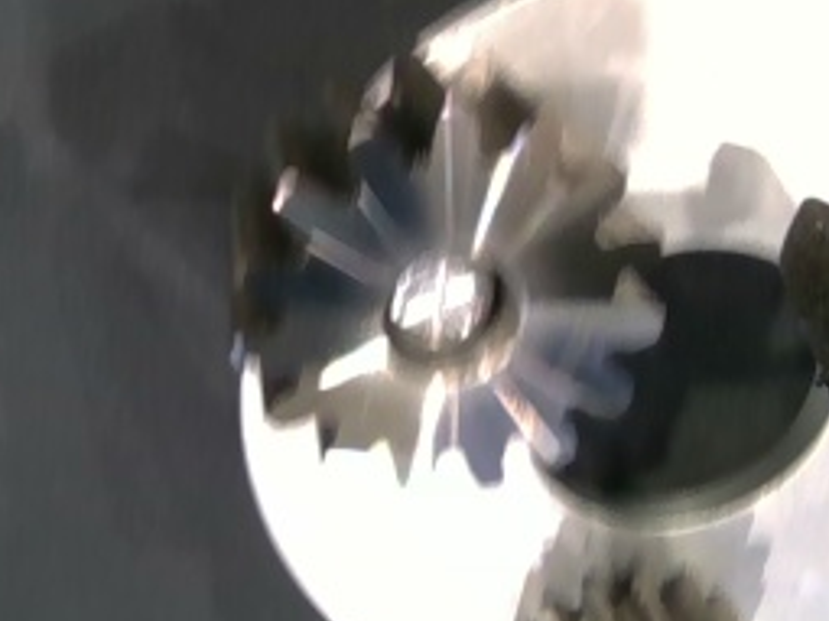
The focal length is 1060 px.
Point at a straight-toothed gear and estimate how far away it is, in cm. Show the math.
Position in the image: (443, 303)
Edges: (265, 200), (608, 356)
Size in the image = sqrt((608 - 265)^2 + (356 - 200)^2) = 377 px
Physical size: about 4.4 cm
Distance = focal length * physical size / size in the image = 1060 * 4.4 / 377 = 12.4 cm
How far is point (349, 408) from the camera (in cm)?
12.4
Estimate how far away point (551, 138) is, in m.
0.118
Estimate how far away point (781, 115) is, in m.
0.146
